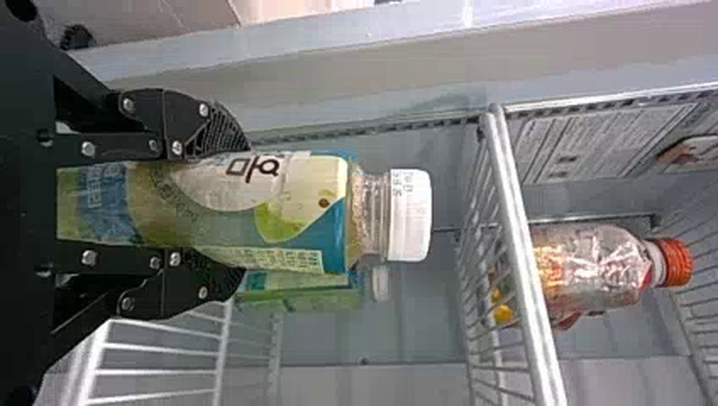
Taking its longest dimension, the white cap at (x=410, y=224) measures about four centimetres.
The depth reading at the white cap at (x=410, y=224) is fifteen centimetres.
